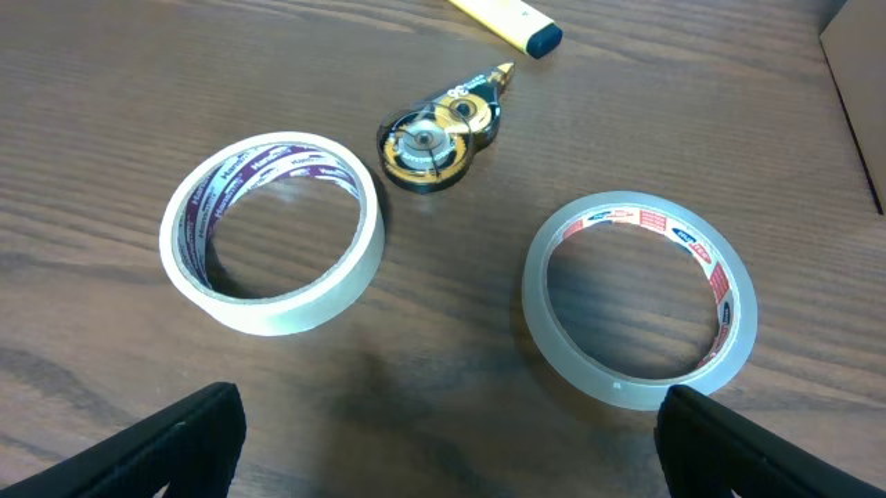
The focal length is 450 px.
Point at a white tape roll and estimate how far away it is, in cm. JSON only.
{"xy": [284, 154], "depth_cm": 21.3}
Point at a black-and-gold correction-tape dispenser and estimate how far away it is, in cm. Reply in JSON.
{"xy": [432, 136], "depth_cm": 22.0}
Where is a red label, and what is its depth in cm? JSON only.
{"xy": [717, 277], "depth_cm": 19.1}
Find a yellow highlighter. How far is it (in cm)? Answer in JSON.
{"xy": [528, 26], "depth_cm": 26.1}
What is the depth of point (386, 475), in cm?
16.1
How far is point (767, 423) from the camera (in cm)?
16.7
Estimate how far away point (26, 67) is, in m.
0.268
